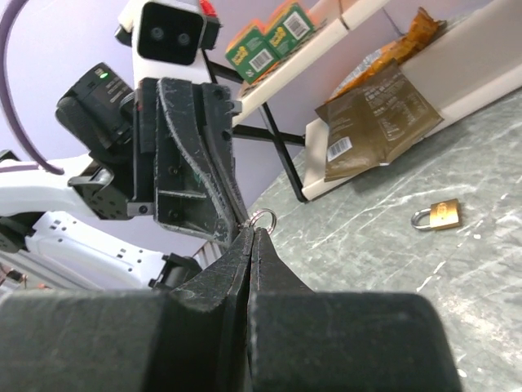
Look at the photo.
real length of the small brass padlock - 6 cm.
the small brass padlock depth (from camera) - 38 cm.
